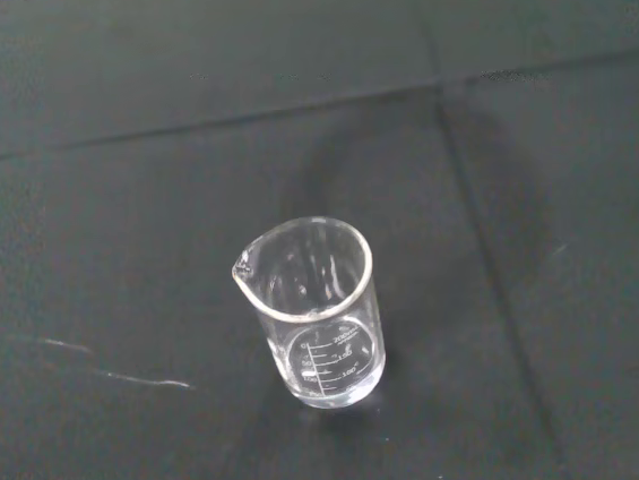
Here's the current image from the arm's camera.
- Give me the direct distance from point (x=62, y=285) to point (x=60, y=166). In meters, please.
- Just about 0.140m.
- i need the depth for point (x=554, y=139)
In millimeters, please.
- 530mm.
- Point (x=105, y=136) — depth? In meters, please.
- Depth: 0.623m.
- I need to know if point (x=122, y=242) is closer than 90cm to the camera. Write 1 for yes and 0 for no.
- 1
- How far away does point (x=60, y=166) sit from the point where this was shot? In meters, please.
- Looks like 0.603m.
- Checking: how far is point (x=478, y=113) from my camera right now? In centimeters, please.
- 56.6cm or so.
